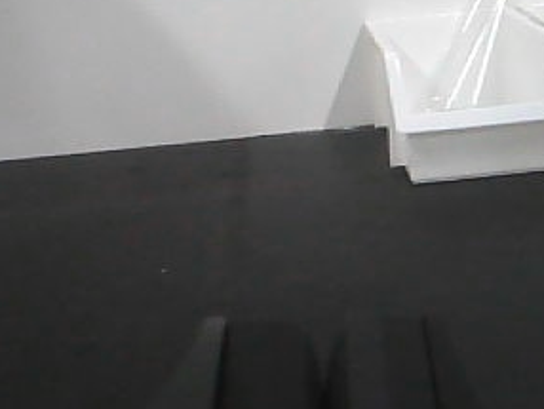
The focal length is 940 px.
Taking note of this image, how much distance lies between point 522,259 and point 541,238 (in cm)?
4.0

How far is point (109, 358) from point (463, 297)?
21.7 centimetres

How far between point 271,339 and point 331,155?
2.567ft

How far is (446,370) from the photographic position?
0.344 feet

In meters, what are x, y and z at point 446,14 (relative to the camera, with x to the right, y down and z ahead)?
(0.179, -0.195, 0.947)

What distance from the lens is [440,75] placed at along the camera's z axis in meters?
0.95

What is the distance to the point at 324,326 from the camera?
1.852ft

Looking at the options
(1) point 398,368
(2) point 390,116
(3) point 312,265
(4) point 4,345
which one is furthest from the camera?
(2) point 390,116

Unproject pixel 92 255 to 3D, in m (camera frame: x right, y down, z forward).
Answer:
(-0.134, 0.038, 0.714)

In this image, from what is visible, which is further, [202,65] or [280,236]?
[202,65]

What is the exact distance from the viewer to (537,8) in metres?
0.94

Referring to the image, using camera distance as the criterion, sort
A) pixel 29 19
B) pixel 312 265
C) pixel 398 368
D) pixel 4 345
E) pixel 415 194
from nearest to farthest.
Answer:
1. pixel 398 368
2. pixel 4 345
3. pixel 312 265
4. pixel 415 194
5. pixel 29 19

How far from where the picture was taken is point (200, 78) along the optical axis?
96.9 cm

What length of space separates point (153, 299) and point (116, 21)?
409mm

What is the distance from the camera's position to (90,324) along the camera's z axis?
23.83 inches

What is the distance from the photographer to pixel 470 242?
66.2 centimetres

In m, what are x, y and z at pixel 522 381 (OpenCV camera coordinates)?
(0.130, 0.091, 0.488)

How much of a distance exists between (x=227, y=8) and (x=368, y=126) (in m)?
0.19

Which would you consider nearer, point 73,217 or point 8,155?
point 73,217

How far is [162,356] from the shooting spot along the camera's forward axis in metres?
0.56

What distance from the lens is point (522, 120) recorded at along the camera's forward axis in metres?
0.75

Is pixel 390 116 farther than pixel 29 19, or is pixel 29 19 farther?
pixel 29 19

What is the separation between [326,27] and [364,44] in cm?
4.4
